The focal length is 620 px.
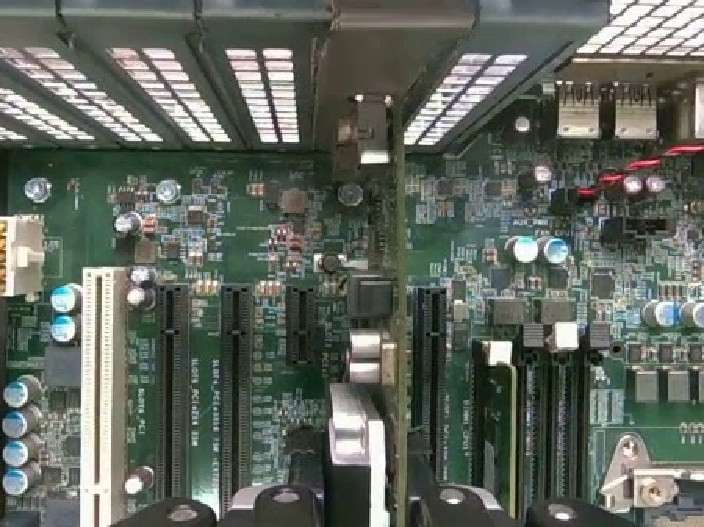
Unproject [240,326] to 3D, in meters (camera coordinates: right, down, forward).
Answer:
(-0.036, 0.020, 0.195)

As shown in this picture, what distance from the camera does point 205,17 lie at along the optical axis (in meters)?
0.091

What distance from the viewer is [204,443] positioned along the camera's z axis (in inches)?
7.73

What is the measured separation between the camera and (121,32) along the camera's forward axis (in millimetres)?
96

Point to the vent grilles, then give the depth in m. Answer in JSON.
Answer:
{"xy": [269, 86], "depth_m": 0.128}

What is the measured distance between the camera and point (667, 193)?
20.6 centimetres

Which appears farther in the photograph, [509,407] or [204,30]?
[509,407]

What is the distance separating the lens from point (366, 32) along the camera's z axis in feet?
0.309

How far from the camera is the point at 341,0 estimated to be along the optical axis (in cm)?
9.1

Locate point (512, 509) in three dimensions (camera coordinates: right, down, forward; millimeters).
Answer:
(50, 77, 195)

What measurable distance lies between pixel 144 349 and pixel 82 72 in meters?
0.103

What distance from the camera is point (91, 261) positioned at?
19.5cm

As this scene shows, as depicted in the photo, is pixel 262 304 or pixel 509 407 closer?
pixel 509 407

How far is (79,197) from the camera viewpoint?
0.195 m

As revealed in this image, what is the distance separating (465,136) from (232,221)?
0.077m

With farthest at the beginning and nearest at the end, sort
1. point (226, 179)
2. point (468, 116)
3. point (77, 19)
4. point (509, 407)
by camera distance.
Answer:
1. point (226, 179)
2. point (509, 407)
3. point (468, 116)
4. point (77, 19)

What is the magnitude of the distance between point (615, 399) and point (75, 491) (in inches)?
7.00

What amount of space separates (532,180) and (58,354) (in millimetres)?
161
